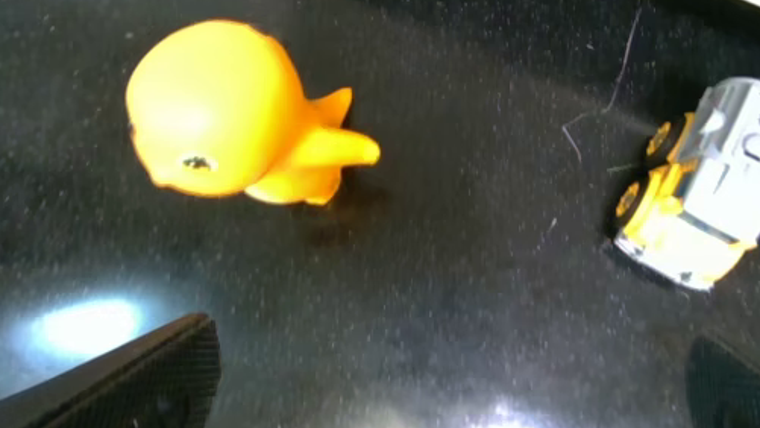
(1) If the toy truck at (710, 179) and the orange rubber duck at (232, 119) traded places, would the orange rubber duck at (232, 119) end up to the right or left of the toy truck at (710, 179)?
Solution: Right.
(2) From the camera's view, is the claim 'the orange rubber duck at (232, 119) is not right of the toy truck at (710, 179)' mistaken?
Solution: No.
